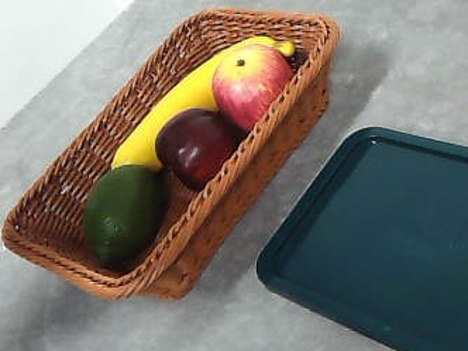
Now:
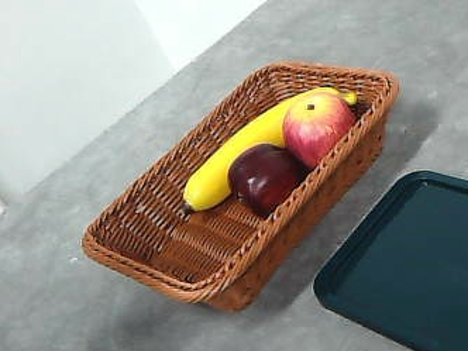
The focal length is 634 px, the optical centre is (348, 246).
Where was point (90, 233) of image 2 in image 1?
[10, 222]
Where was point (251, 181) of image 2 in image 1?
[181, 152]
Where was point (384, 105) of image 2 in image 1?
[323, 54]
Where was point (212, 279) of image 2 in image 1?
[137, 273]
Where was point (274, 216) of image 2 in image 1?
[204, 194]
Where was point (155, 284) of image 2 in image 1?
[78, 279]
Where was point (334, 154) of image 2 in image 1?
[269, 117]
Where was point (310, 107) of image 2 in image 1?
[240, 63]
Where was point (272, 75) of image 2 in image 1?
[203, 24]
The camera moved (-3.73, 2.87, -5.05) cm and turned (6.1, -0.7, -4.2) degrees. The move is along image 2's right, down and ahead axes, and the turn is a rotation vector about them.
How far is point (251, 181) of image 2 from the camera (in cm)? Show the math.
Match in image 1: (181, 152)
Lens distortion: small
Corrected for the turn = (181, 152) rotated by (-6.1, 0.7, 4.2) degrees = (196, 209)
Shift in x = 196 − 251 = -55 px
Pixels from centre = 196 − 348 = -152 px
Depth = (focal length × move right − pixels from centre × move ahead) / shift = (634 × (-3.73) − (-152) × (-5.05)) / (-55) = (-2364.82 − 767.6) / (-55) = -3132.42 / (-55) = 57.0 cm
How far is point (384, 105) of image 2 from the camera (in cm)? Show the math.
Match in image 1: (323, 54)
Lens distortion: small
Corrected for the turn = (323, 54) rotated by (-6.1, 0.7, 4.2) degrees = (343, 125)
Shift in x = 343 − 384 = -41 px
Pixels from centre = 343 − 348 = -5 px
Depth = (focal length × move right − pixels from centre × move ahead) / shift = (634 × (-3.73) − (-5) × (-5.05)) / (-41) = (-2364.82 − 25.25) / (-41) = -2390.07 / (-41) = 58.3 cm
